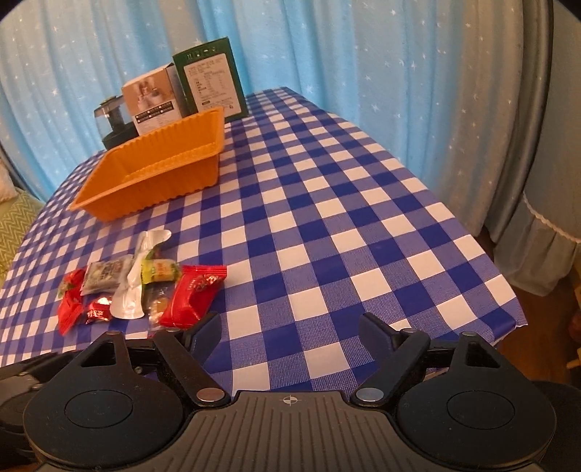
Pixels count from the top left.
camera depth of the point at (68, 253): 354 millimetres.
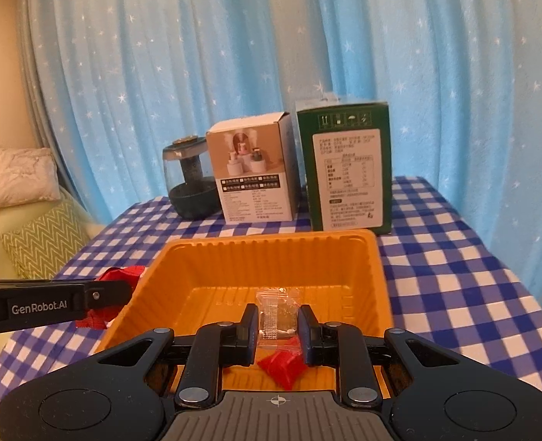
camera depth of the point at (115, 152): 1083 millimetres.
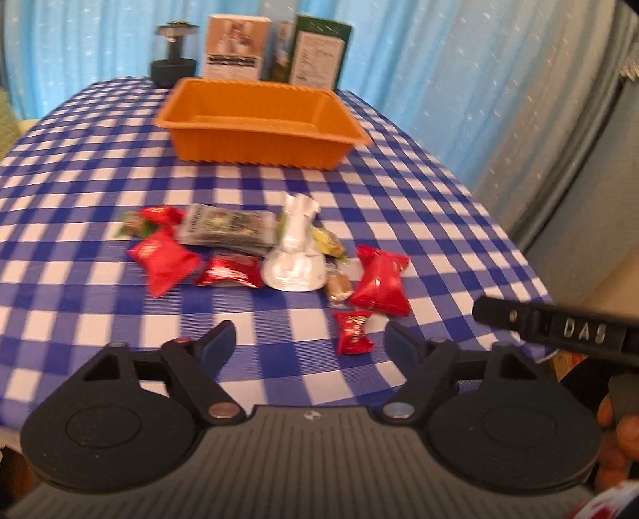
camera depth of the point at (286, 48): 502 millimetres.
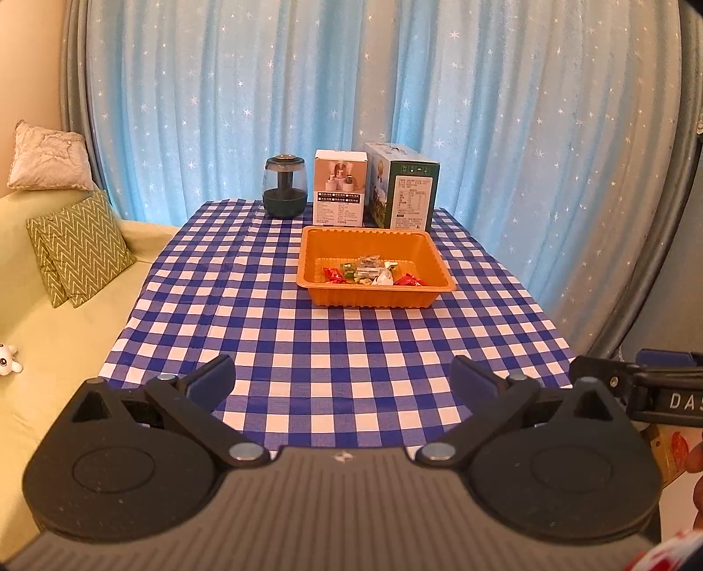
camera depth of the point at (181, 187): 1237 millimetres.
